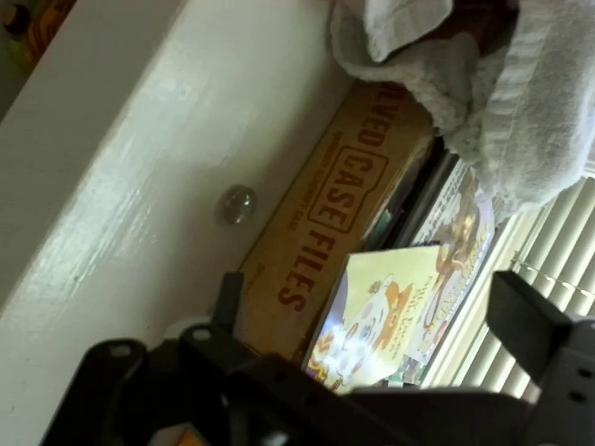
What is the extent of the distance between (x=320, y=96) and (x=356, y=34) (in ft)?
0.116

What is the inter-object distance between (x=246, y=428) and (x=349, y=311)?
0.425 ft

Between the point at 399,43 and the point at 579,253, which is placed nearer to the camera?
the point at 399,43

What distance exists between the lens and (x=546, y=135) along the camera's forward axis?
230 mm

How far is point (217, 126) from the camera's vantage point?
0.197 m

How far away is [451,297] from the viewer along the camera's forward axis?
0.412 m

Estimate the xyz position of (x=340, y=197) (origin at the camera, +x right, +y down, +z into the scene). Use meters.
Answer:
(0.023, -0.013, 0.244)

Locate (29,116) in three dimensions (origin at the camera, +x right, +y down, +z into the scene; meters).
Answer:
(-0.107, -0.043, 0.178)

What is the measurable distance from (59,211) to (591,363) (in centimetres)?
16.0

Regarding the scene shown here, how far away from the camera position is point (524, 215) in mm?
520

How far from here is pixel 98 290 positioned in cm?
18.1

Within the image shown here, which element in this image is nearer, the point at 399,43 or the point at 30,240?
the point at 30,240

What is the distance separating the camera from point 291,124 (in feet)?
0.780

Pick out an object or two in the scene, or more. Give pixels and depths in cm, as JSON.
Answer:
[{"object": "grey towel", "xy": [554, 104], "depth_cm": 22.1}, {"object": "brown box", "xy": [312, 229], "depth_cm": 24.3}, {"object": "yellow illustrated cover", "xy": [393, 297], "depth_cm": 26.7}]

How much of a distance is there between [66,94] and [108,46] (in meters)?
0.024

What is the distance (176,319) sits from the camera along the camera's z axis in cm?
22.8

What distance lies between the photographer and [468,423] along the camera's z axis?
8.7 cm

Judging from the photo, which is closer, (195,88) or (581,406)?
(581,406)
